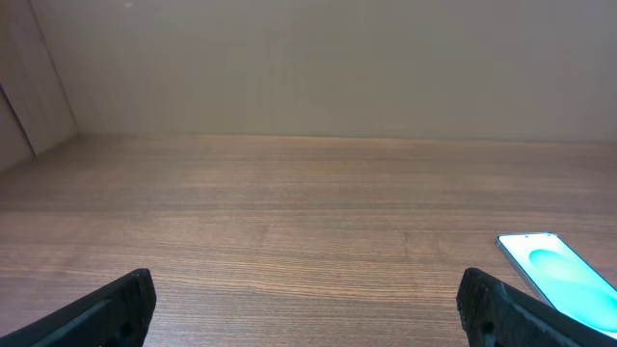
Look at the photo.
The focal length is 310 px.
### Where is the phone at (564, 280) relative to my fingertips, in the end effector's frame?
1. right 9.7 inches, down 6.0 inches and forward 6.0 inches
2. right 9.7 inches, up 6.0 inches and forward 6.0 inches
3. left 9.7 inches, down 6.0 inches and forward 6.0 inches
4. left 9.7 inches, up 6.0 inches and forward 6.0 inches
1.

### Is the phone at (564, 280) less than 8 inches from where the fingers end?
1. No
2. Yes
1.

